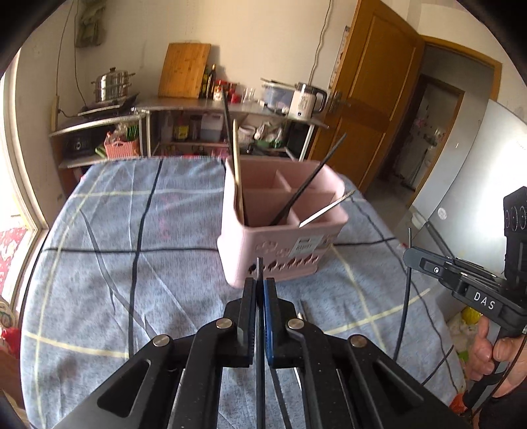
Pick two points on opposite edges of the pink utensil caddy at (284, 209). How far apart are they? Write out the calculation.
Real span ≈ 17.1 cm
Opposite edges: (277, 281), (289, 159)
Span in pixels = sqrt((289 - 277)^2 + (281 - 159)^2) = 123 px
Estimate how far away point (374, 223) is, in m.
0.458
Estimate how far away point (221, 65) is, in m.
1.085
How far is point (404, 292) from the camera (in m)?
0.311
